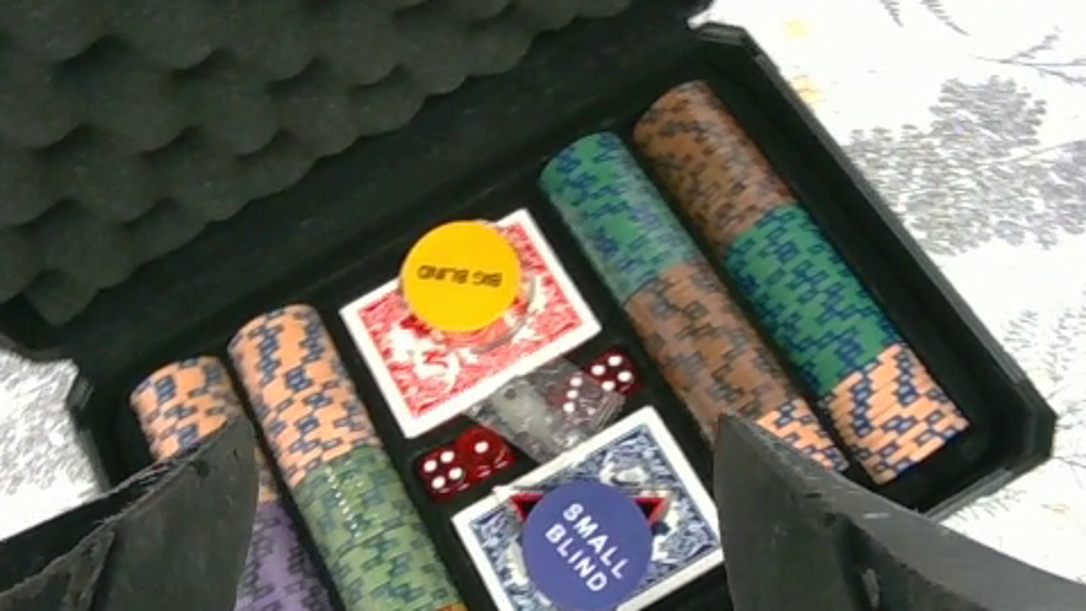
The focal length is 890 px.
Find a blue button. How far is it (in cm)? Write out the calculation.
Position in the image: (578, 548)
Edges: (525, 548), (650, 548)
Size in pixels = 650 - 525 = 125 px
Real size ≈ 4.5 cm
Distance = focal length * real size / size in pixels = 890 * 4.5 / 125 = 32.0 cm
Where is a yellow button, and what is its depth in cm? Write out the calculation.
Position in the image: (457, 269)
Edges: (419, 238), (507, 317)
Size in pixels = sqrt((507 - 419)^2 + (317 - 238)^2) = 118 px
Real size ≈ 5.0 cm
Distance = focal length * real size / size in pixels = 890 * 5.0 / 118 = 37.7 cm
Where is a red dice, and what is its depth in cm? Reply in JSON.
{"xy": [466, 457], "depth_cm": 35.6}
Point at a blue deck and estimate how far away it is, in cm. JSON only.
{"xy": [664, 478], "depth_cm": 34.2}
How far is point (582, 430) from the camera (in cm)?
34.9
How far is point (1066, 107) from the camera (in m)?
0.397
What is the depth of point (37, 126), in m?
0.274
